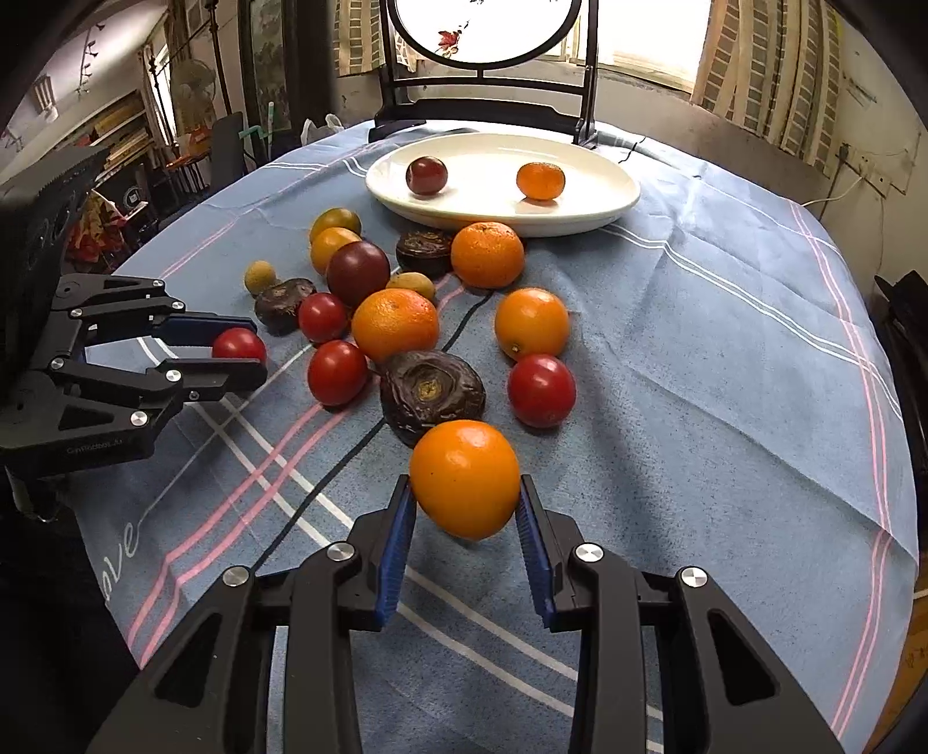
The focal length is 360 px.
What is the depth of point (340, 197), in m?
0.321
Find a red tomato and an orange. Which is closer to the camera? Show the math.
Red tomato: at (543, 388), depth ≈ 14.3 cm
Orange: at (462, 467), depth ≈ 10.1 cm
Comparison: 10.1 < 14.3
Answer: orange
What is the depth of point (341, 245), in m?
0.211
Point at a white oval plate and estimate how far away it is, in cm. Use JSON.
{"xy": [481, 163], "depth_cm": 34.7}
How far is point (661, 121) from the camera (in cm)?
72.5
